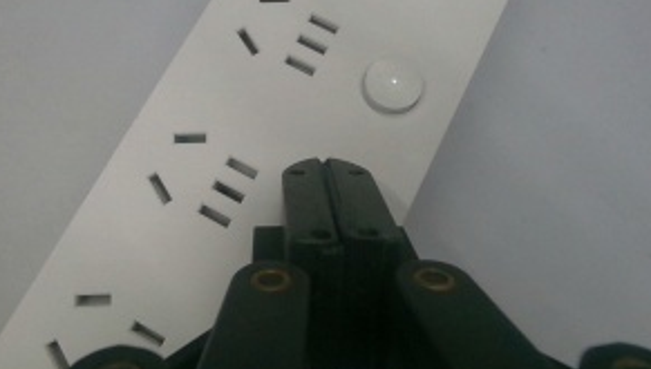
### Find out if the power strip at pixel (287, 112) is farther than 0.048m from the camera
(1) No
(2) Yes
2

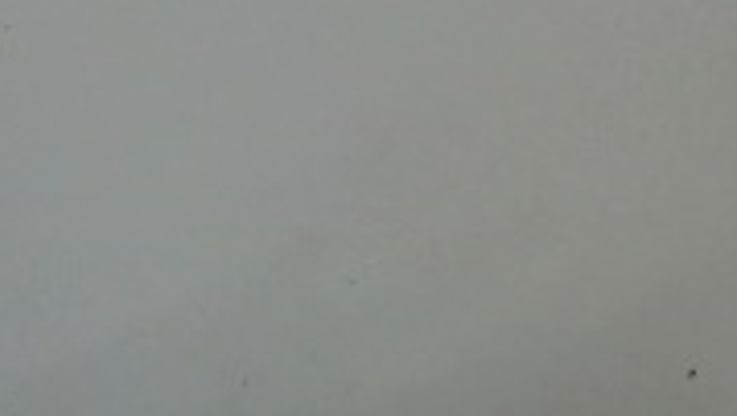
### Find out if the point at (10, 72) is farther than 0.1m from the camera
(1) No
(2) Yes
2

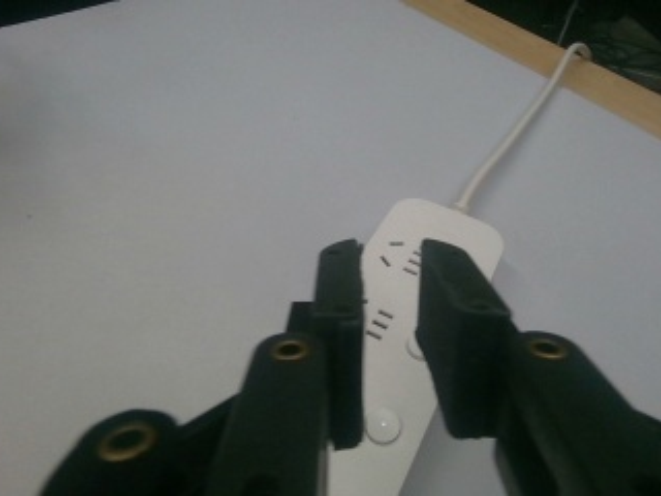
### Find out if the point at (358, 428) is farther than 0.044m from the camera
(1) Yes
(2) No
1

